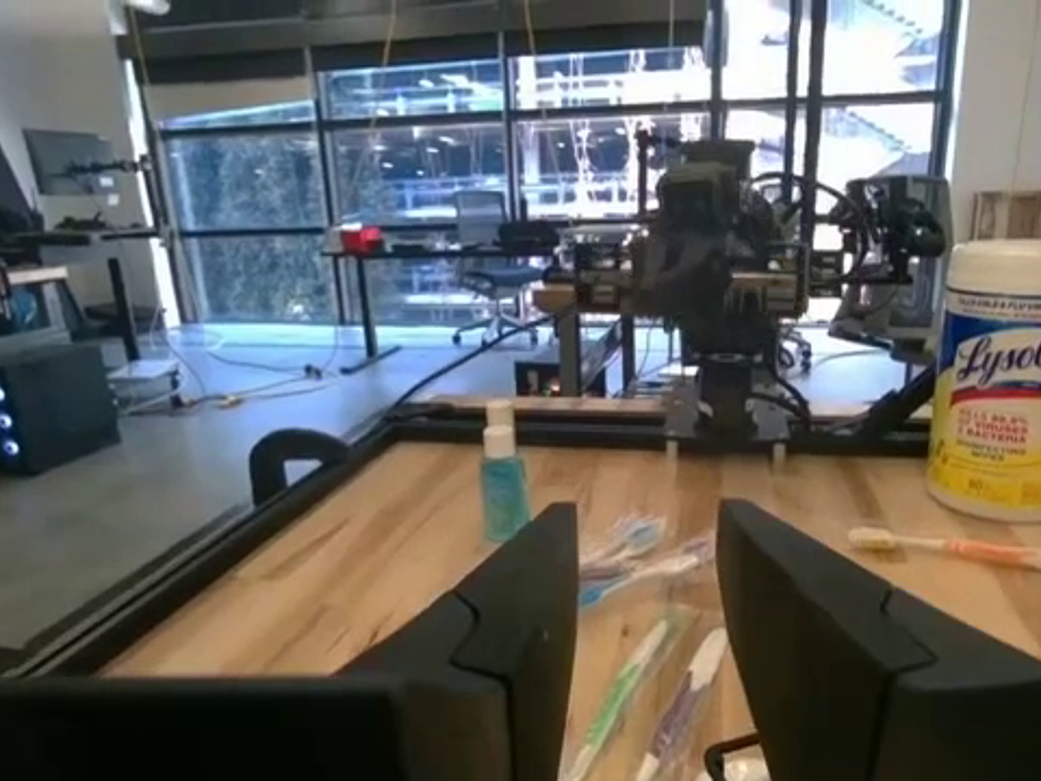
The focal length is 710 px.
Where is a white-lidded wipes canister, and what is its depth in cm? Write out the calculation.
Position in the image: (1026, 285)
Endpoints: (999, 518), (1032, 242)
Apparent size = √((1032 − 999)² + (518 − 242)²) = 278 px
Real size ≈ 21.2 cm
Distance from the camera = focal length × real size ÷ apparent size = 710 × 21.2 ÷ 278 = 54.1 cm
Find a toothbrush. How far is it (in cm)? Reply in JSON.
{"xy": [868, 539], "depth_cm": 51.9}
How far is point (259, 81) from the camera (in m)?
4.961
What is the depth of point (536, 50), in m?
4.545
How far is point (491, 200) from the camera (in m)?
4.786
